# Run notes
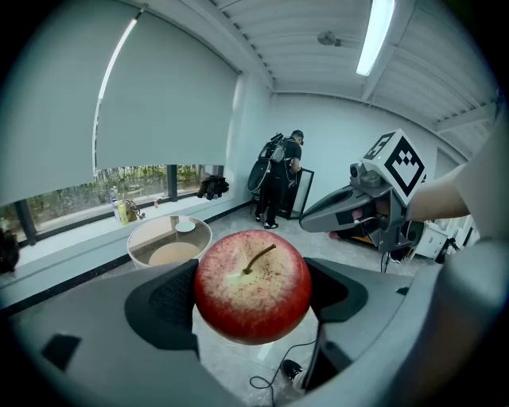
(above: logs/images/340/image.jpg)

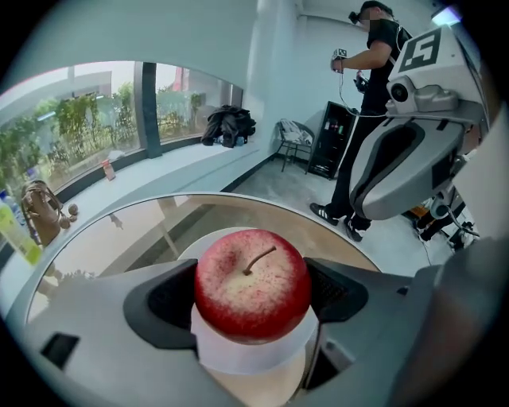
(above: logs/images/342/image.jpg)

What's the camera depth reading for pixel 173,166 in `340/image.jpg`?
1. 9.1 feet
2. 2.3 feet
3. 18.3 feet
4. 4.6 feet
4. 4.6 feet

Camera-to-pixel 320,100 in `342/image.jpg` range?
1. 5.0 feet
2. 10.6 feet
1. 5.0 feet

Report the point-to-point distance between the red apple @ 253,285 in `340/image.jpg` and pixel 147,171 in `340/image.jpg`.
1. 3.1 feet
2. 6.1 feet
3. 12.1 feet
2. 6.1 feet

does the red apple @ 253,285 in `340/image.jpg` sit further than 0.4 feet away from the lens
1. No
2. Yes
1. No

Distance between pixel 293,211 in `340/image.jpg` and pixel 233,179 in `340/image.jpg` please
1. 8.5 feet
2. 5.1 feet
2. 5.1 feet

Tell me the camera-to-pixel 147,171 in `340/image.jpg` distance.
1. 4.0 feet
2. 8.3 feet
1. 4.0 feet

